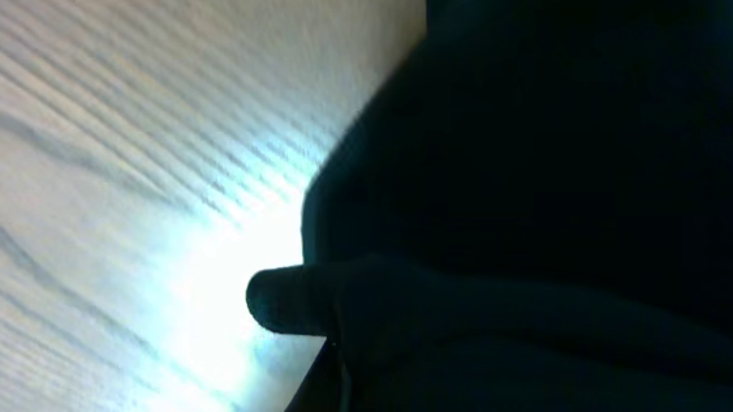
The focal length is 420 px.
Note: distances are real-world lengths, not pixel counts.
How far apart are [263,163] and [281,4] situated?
58 millimetres

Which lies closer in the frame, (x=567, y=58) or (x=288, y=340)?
(x=567, y=58)

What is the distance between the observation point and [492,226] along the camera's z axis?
0.161 m

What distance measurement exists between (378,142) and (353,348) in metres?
0.090

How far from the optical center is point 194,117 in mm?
160

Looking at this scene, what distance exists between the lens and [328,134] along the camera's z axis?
0.159 metres

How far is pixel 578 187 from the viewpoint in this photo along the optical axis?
0.156 meters

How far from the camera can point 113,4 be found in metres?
0.150

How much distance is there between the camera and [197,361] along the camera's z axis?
0.190 meters

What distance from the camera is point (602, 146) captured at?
0.500 ft

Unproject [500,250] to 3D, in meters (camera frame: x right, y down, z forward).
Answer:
(0.052, 0.017, 0.162)

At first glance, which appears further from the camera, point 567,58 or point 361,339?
point 567,58

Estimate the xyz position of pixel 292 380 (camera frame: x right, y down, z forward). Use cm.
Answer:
(-3.3, 7.8, 19.0)

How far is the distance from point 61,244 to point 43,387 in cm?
7.6

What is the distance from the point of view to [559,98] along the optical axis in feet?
0.489

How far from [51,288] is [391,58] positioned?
0.570ft

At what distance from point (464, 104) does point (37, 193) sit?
173mm

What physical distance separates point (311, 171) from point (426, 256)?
0.180ft

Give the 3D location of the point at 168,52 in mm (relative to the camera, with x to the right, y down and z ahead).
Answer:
(-72, -56, 154)

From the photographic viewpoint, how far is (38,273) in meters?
0.181

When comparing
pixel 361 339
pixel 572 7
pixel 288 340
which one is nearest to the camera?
pixel 361 339

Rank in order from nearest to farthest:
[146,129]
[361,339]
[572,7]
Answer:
[361,339] → [572,7] → [146,129]
